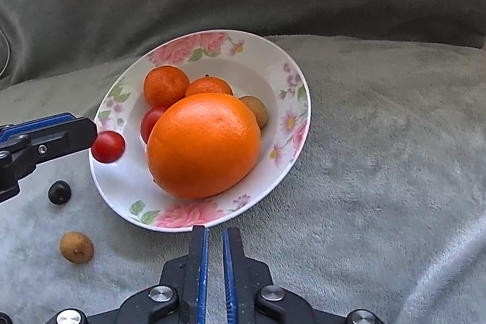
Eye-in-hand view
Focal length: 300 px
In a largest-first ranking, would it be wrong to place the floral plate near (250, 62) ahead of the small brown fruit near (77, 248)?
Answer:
no
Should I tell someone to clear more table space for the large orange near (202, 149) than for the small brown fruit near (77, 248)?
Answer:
yes
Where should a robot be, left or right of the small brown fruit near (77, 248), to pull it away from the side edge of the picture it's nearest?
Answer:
right
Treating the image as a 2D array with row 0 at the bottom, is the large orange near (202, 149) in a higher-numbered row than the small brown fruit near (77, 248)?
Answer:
yes
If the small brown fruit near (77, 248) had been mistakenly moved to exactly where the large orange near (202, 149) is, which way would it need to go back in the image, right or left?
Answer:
left
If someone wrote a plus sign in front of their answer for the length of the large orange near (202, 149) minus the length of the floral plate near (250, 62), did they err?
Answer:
yes
